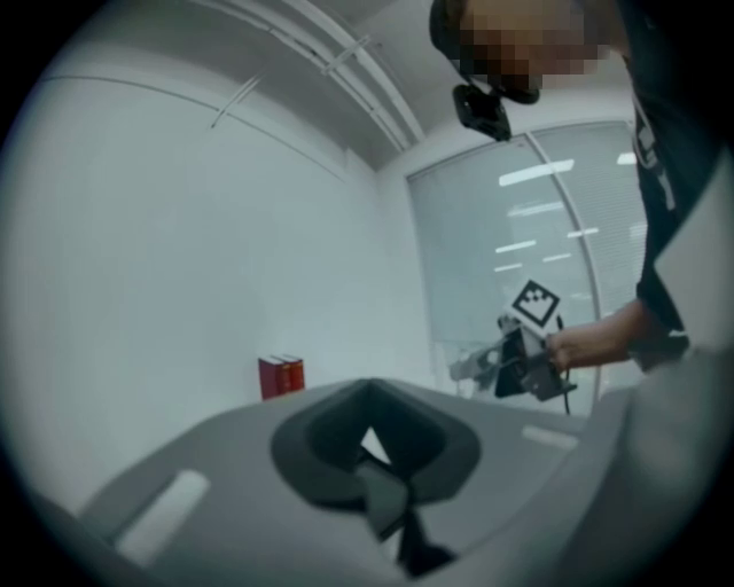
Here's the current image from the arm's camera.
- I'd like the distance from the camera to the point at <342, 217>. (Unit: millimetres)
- 1032 mm
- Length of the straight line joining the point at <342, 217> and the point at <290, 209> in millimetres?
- 361 mm
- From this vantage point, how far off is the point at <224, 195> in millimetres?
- 503 mm
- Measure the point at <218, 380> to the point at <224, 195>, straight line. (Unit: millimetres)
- 674 mm
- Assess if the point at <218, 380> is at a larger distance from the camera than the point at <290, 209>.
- no
